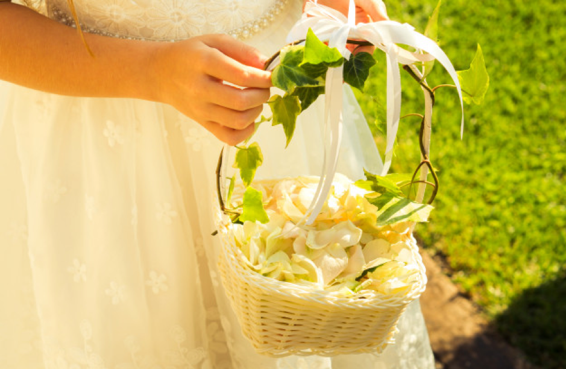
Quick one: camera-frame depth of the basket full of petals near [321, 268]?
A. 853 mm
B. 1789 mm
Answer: A
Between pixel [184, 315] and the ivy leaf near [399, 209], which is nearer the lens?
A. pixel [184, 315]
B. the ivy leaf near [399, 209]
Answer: B
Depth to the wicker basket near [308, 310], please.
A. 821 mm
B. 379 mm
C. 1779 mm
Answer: A
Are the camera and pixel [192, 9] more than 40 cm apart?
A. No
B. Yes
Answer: B
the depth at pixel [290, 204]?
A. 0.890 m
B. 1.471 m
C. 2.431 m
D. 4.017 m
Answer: A
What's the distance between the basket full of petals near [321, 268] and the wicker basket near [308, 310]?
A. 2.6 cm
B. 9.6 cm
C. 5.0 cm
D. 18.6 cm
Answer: C
